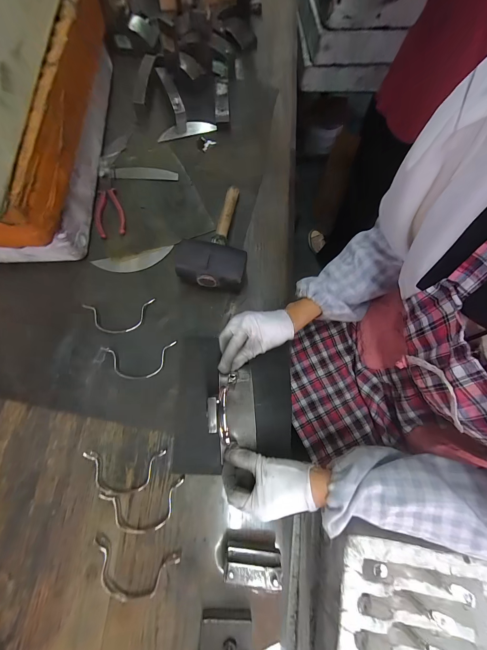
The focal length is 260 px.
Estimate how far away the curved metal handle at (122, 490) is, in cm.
38.0
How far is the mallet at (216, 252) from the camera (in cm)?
47.2
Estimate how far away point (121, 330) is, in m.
0.438
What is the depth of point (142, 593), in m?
0.340
